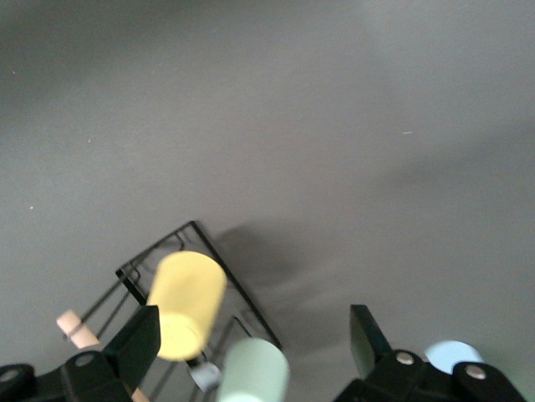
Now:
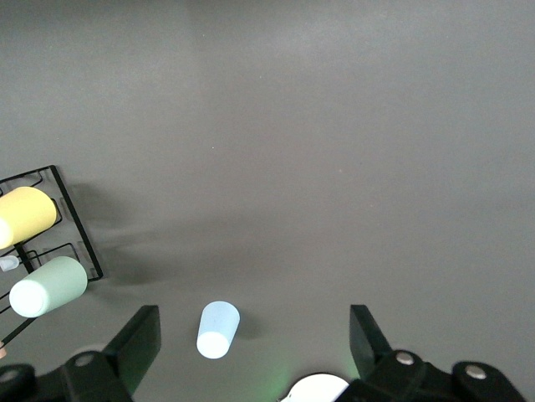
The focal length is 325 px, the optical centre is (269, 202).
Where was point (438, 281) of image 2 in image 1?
out of view
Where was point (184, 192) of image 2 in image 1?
[374, 205]
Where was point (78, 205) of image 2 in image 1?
[233, 264]
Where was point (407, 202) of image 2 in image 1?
out of view
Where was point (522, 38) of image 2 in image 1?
out of view
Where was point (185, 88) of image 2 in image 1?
[351, 59]
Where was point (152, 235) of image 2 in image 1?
[339, 277]
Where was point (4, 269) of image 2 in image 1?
[202, 385]
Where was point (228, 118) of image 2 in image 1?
[420, 83]
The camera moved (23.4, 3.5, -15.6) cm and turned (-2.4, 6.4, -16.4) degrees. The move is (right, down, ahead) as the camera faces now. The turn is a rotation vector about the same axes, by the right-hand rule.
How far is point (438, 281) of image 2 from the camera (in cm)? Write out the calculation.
Match in image 1: out of view, so can't triangulate
Estimated depth ≈ 61.9 cm
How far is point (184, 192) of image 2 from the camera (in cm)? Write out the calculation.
Match in image 1: (374, 205)
Lens distortion: small
With the camera's turn undone = (374, 205) rotated by (2.4, -6.4, 16.4) degrees = (332, 215)
Disparity in x = 332 - 184 = 148 px
Pixels from centre = 332 - 269 = 63 px
Depth = (focal length · move right - pixels from centre · move ahead) / disparity = (325 · 23.4 - 63 · (-15.6)) / 148 = (7605 - (-982.8)) / 148 = 8587.8 / 148 = 58.0 cm
